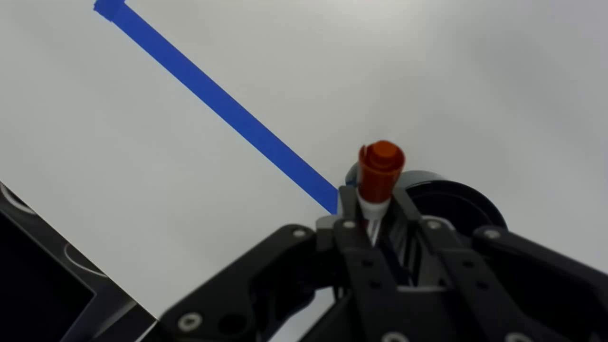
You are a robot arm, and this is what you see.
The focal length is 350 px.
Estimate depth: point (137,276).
0.413 metres.
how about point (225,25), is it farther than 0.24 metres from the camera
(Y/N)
Y.
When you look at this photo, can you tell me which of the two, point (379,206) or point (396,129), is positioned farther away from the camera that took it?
Point (396,129).
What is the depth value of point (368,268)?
0.096 metres.
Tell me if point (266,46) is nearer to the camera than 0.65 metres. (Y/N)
Y.
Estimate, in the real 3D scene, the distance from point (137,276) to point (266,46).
0.303 metres.
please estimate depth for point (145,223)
0.401 metres.
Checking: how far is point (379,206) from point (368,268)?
0.062 metres.
